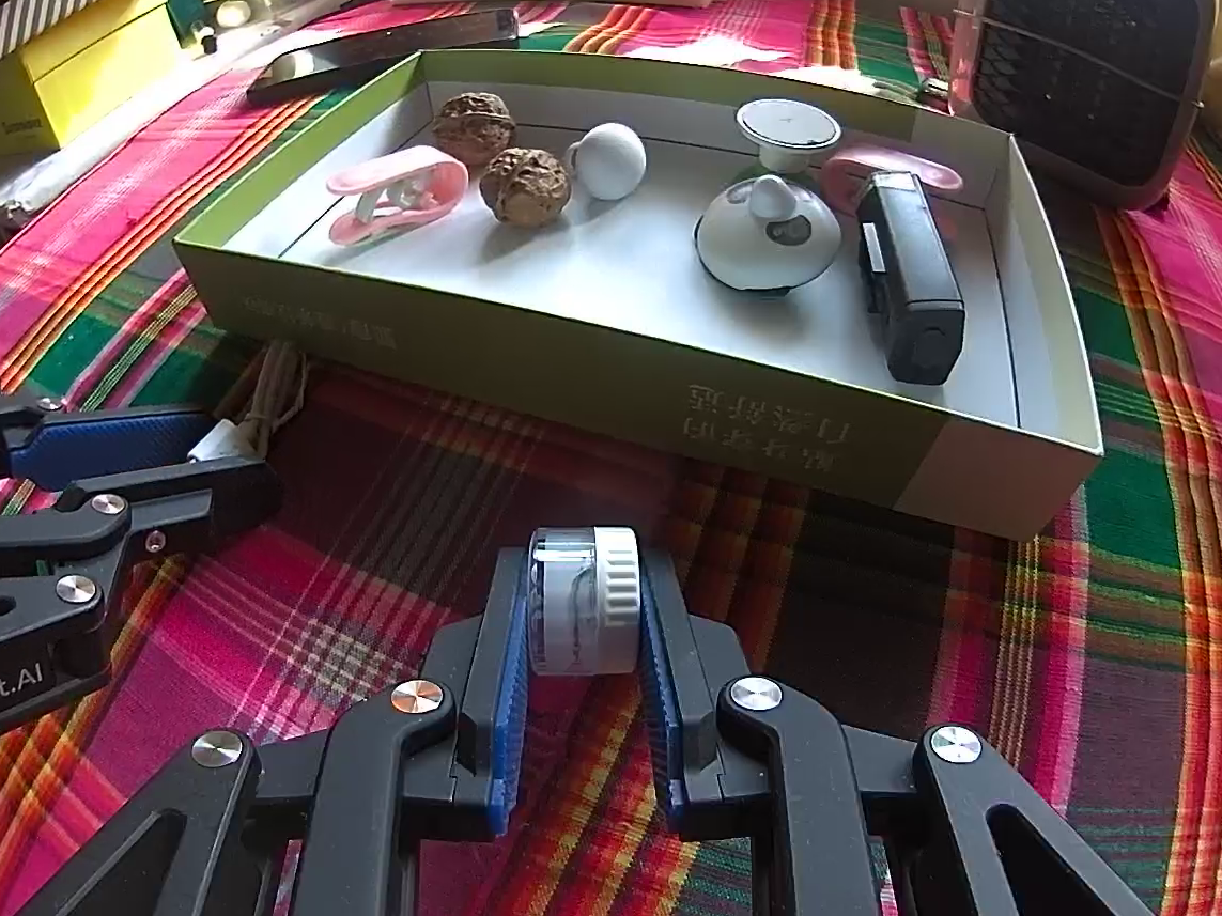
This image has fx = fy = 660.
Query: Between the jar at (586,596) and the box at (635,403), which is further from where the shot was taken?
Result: box
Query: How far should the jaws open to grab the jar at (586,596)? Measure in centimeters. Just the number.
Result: 1.8
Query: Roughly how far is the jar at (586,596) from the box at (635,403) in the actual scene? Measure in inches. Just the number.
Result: 1.9
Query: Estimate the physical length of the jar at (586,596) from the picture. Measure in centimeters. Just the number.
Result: 2.6
